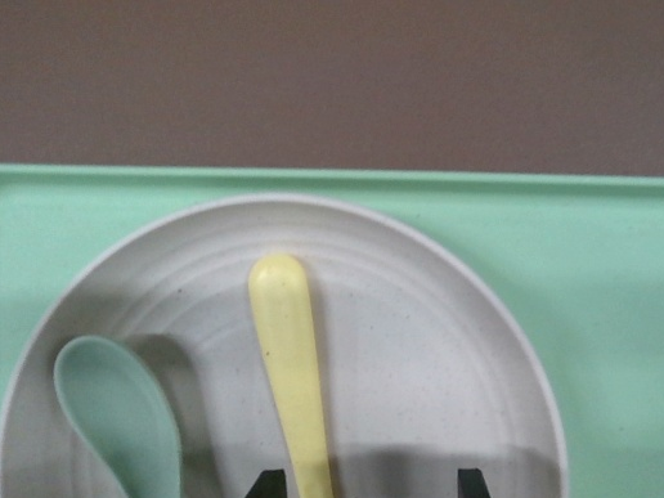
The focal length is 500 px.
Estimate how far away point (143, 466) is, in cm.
18.5
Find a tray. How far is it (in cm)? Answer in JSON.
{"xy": [660, 295], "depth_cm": 18.8}
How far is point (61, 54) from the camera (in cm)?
19.7
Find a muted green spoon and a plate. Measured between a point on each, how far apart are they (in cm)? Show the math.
Muted green spoon: at (111, 398), depth ≈ 18.3 cm
Plate: at (436, 389), depth ≈ 19.1 cm
Offset across the image ≈ 12.1 cm
Depth offset = 19.1 - 18.3 = 0.8 cm
Total distance = sqrt(offset across the image^2 + depth offset^2) = sqrt(12.1^2 + 0.8^2) = 12.1 cm
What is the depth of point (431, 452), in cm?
19.2
